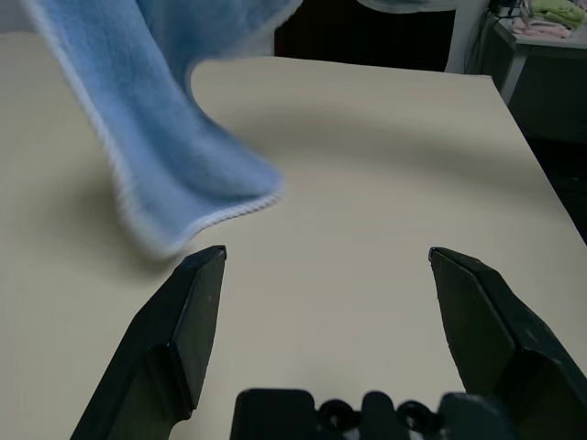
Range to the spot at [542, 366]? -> 7.1 cm
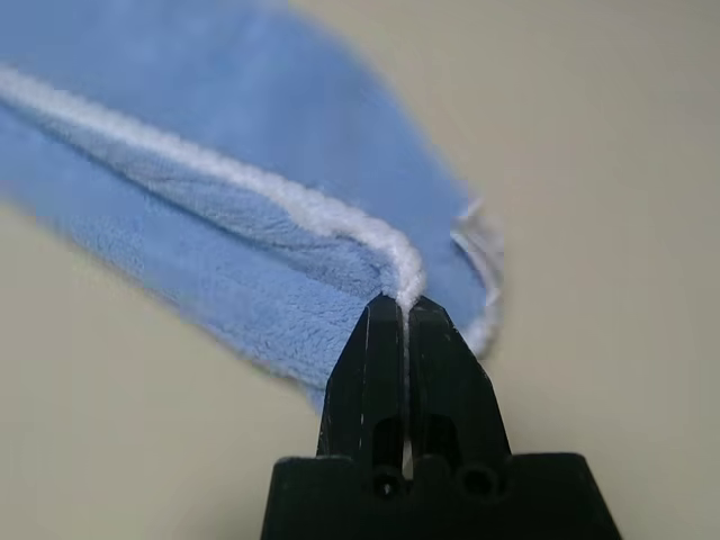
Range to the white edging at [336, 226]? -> 15.2 cm
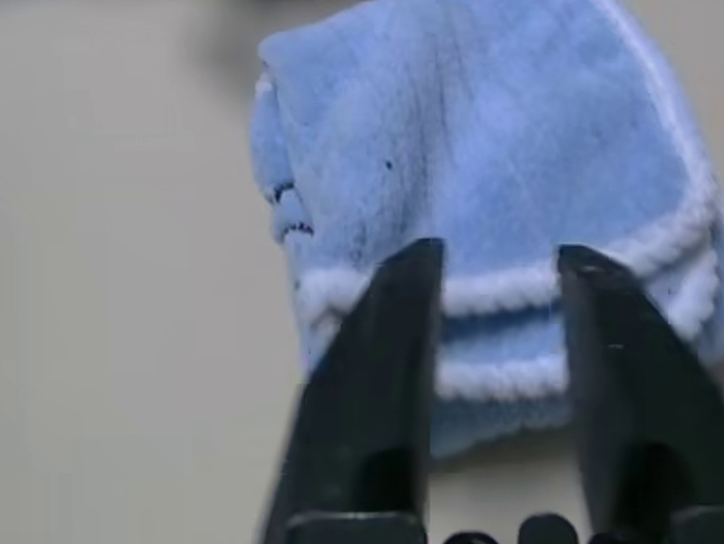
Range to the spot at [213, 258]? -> 22.2 cm
